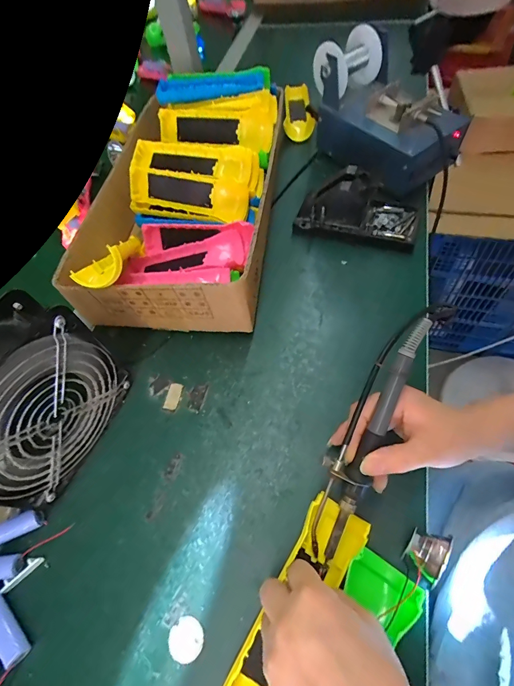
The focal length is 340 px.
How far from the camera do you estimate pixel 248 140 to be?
470mm

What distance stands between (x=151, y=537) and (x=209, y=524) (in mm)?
53

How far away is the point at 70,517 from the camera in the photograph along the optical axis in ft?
1.046

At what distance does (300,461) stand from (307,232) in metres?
0.302

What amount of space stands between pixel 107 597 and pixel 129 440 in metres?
0.131

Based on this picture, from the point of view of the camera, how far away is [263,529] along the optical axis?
0.988 ft

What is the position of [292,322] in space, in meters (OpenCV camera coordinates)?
(0.043, -0.025, 0.406)

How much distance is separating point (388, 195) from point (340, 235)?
0.107 metres

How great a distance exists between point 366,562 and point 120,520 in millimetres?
221

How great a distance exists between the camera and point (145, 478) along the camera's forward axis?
33.1 centimetres

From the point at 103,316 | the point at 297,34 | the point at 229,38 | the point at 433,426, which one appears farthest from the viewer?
the point at 229,38

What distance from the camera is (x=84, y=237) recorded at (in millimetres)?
400

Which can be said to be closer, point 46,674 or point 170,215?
point 46,674

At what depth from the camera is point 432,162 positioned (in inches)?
17.91

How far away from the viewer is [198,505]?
1.034 ft

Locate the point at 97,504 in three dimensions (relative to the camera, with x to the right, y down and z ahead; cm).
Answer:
(-15.3, 15.6, 32.3)

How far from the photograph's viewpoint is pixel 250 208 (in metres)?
0.448

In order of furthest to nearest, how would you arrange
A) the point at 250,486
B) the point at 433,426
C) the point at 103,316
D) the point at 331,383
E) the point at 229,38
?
the point at 229,38, the point at 103,316, the point at 331,383, the point at 250,486, the point at 433,426

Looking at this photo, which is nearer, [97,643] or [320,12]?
[97,643]

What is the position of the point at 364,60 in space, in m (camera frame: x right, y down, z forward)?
(0.151, -0.394, 0.470)

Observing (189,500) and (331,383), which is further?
(331,383)

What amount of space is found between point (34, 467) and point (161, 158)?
1.309ft

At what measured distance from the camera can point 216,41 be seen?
34.55 inches
